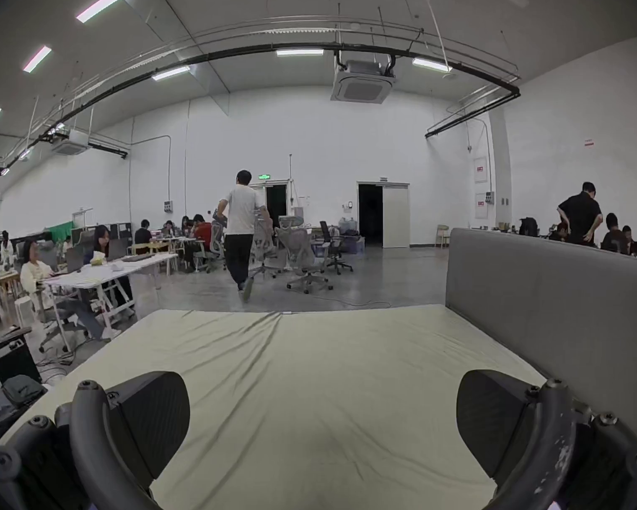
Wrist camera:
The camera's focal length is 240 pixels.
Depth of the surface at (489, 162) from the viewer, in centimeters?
Estimated at 543.4 cm.
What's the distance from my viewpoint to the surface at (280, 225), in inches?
120.7 in.
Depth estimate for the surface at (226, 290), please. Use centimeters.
344.7 cm or so.
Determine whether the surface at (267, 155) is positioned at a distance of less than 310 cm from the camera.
No
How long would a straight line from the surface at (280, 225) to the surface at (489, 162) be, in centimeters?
Approximately 639.0 cm.
